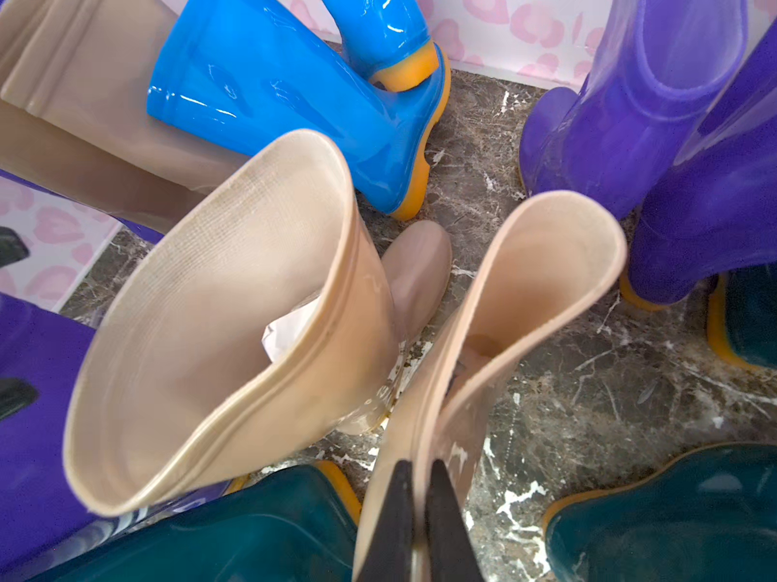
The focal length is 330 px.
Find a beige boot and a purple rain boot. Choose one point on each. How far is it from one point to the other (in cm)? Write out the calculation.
Beige boot: at (278, 231), depth ≈ 17.2 cm
Purple rain boot: at (601, 142), depth ≈ 18.7 cm
Gap in the image plane ≈ 18.6 cm
Depth gap = 18.7 - 17.2 = 1.5 cm
Total distance = sqrt(gap in the image plane^2 + depth gap^2) = sqrt(18.6^2 + 1.5^2) = 18.7 cm
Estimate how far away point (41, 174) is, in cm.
25.8
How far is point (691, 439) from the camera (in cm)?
31.9
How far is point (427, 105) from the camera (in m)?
0.403
